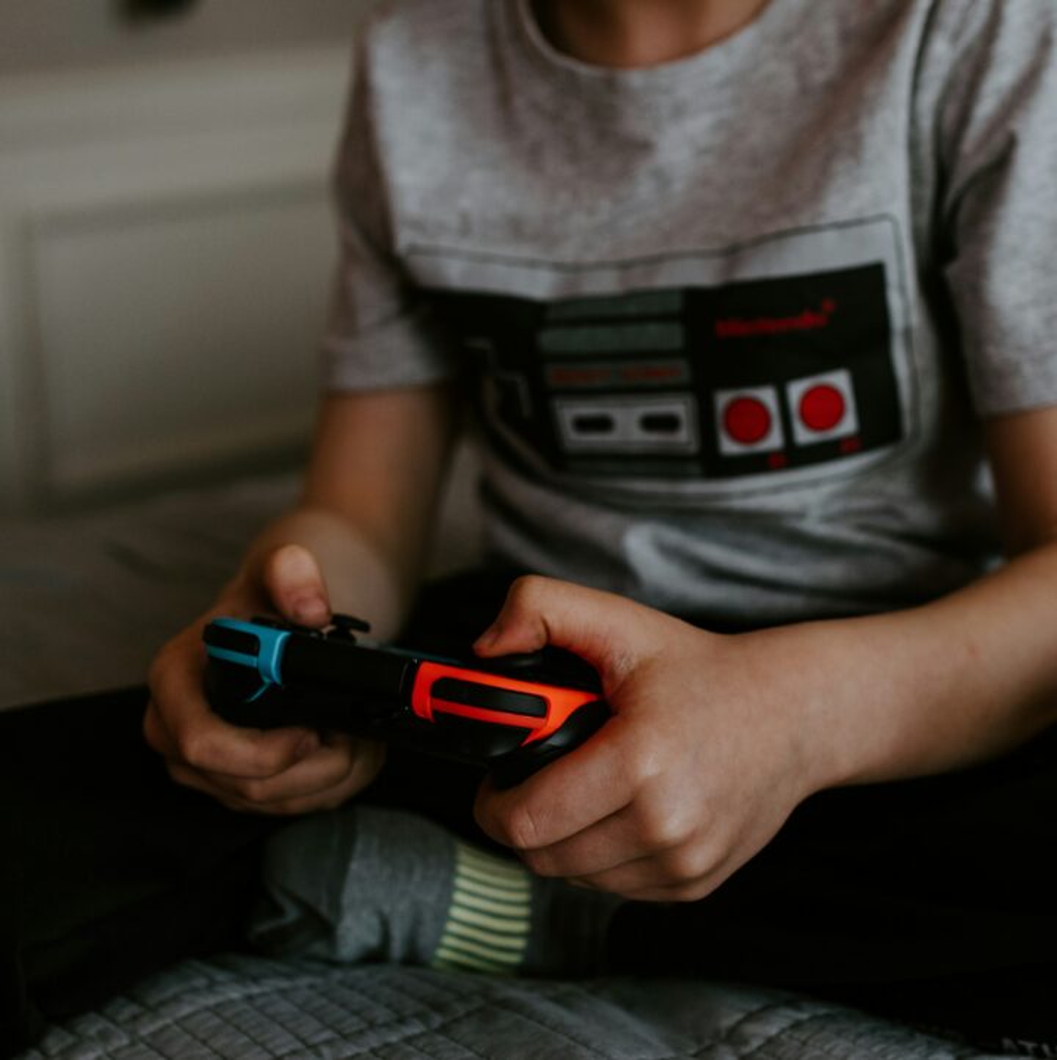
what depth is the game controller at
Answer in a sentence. The camera depth at the game controller is 78.4 cm.
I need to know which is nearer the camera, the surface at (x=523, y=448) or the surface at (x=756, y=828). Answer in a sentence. In the comparison between the surface at (x=523, y=448) and the surface at (x=756, y=828), the closer to the camera is the surface at (x=756, y=828).
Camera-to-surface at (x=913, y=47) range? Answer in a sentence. The surface at (x=913, y=47) has a depth from the camera of 92.5 cm.
